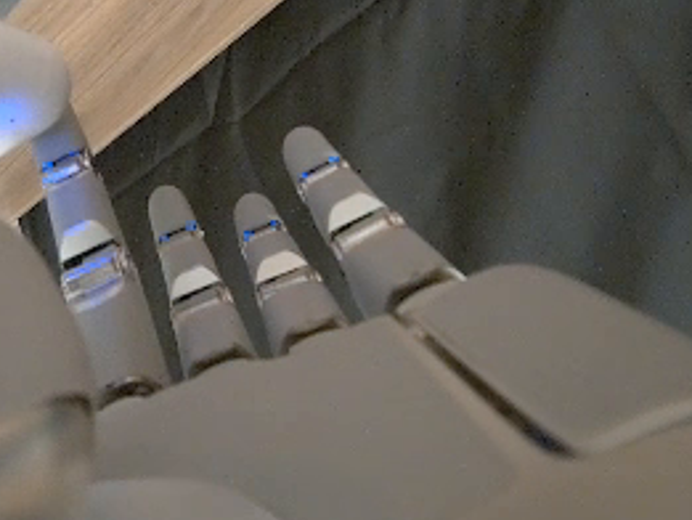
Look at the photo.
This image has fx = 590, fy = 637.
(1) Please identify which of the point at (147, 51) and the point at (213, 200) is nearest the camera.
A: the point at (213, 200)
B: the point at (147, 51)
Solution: B
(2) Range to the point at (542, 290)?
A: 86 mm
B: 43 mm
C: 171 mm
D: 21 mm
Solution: A
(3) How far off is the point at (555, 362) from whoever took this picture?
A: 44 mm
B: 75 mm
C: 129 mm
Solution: B
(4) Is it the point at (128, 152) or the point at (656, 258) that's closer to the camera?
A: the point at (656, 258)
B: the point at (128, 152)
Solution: A
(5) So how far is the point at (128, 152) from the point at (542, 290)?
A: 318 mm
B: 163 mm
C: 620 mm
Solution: C
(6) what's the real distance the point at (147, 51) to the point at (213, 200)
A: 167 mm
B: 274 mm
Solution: A
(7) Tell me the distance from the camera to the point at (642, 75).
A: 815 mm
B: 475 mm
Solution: B
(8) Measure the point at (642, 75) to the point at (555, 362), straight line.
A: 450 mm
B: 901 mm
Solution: A
